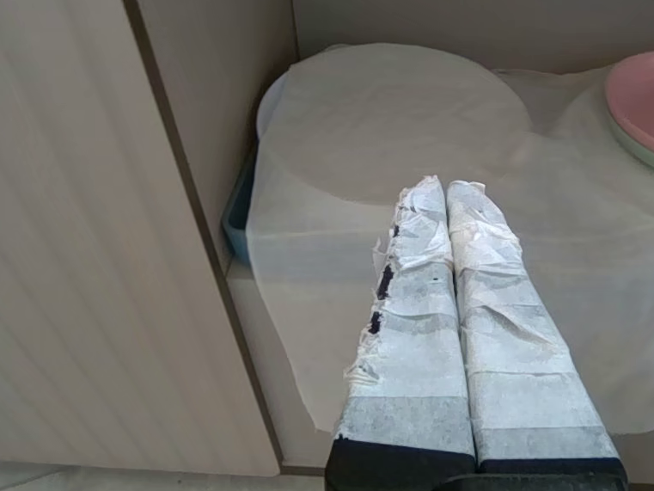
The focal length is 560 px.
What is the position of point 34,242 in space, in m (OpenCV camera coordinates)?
(-0.213, -0.003, 0.442)

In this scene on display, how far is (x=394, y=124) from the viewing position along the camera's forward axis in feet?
1.649

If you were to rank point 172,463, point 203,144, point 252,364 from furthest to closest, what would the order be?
point 172,463
point 252,364
point 203,144

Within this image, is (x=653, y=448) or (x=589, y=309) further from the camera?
(x=653, y=448)

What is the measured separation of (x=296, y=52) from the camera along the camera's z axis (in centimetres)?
68.0

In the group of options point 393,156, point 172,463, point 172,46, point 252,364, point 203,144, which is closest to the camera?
point 172,46

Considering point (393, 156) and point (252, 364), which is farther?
point (252, 364)

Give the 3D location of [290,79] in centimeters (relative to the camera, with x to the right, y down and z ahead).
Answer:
(-3.2, -16.0, 54.4)

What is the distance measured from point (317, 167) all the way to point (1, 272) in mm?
262

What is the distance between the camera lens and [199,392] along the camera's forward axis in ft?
1.885

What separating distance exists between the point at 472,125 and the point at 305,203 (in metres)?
0.175

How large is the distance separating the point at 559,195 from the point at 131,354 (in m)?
0.405

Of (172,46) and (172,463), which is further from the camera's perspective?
(172,463)

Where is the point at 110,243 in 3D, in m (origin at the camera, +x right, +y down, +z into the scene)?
(-0.156, -0.001, 0.432)

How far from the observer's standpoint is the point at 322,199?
1.445ft

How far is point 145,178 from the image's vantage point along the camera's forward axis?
1.248 ft

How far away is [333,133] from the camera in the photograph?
0.491 meters

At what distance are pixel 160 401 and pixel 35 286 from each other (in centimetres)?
18.3

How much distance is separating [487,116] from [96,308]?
1.250 feet

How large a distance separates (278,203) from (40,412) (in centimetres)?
39.8

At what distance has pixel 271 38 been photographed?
0.569 meters

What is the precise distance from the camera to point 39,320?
1.694 ft

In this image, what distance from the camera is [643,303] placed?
0.399m
